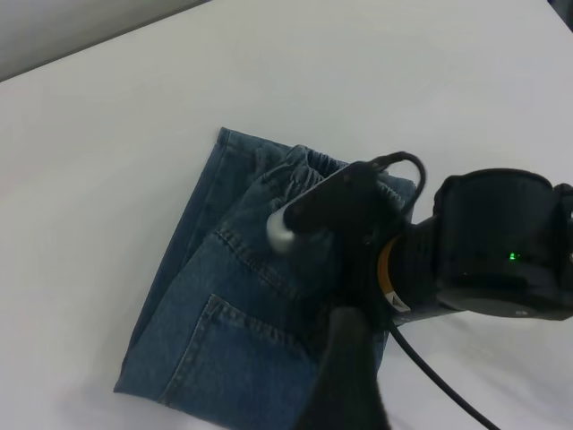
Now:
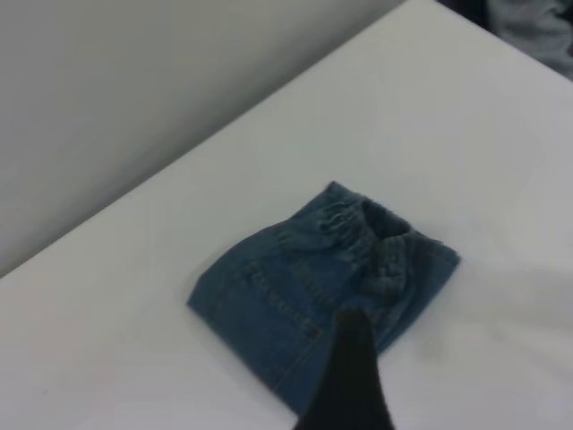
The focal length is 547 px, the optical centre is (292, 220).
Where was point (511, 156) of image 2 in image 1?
out of view
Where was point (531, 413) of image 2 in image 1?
out of view
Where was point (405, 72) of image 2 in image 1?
out of view
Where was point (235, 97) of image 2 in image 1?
out of view
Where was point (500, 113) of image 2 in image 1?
out of view
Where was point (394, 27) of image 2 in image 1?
out of view
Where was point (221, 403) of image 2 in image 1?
out of view
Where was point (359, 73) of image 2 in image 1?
out of view
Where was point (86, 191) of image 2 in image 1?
out of view
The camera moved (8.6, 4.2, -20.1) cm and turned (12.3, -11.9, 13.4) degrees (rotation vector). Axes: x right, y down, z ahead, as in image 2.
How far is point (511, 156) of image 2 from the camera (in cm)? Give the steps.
Same point in image 1: out of view, so can't triangulate
Estimated depth ~ 63.7 cm
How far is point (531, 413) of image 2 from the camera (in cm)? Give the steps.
Same point in image 1: out of view, so can't triangulate
Estimated depth ~ 48.8 cm
